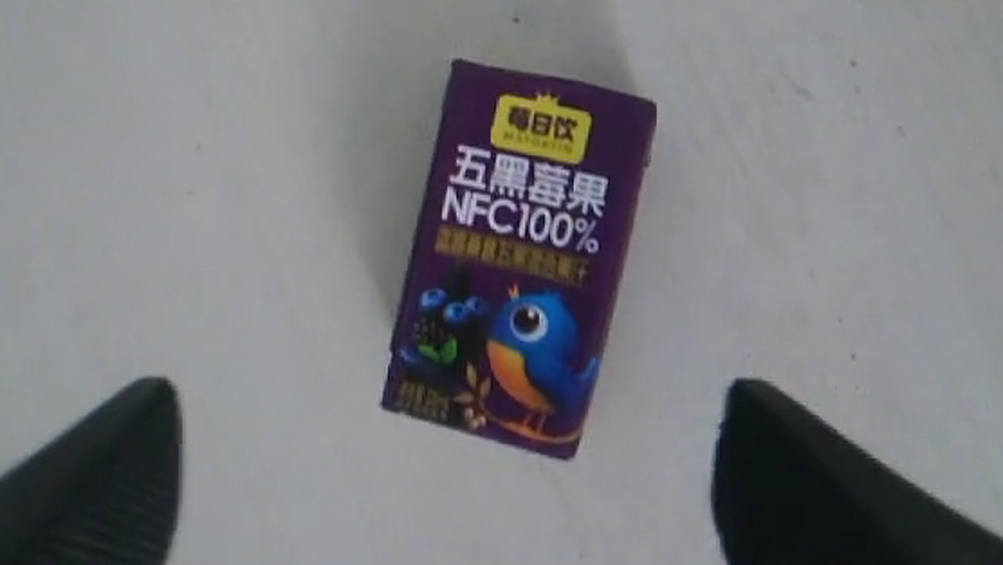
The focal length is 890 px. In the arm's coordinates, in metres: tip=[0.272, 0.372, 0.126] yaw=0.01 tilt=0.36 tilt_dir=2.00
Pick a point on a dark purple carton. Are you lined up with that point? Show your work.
Dark purple carton: at (540, 156)
Spot straight below the gripper: (508, 327)
Gap right in the image ≈ 0.007 m
Gap up in the image ≈ 0.041 m
Image right, in the arm's axes = (cos(yaw), sin(yaw)) = (cos(0.01), sin(0.01)) = (1.000, 0.010)
Image up, in the arm's axes = (-sin(yaw), cos(yaw)) = (-0.010, 1.000)
Move = gap right × image right + gap up × image up = 0.007 × (1.000, 0.010) + 0.041 × (-0.010, 1.000) = (0.007, 0.041) m
Goal = tip + move = (0.272, 0.372) + (0.007, 0.041) = (0.279, 0.413) m
Length of the move = √(0.007² + 0.041²) = 0.042 m
Lined up (within 0.02 m)? 0.042 ≥ 0.02, so no
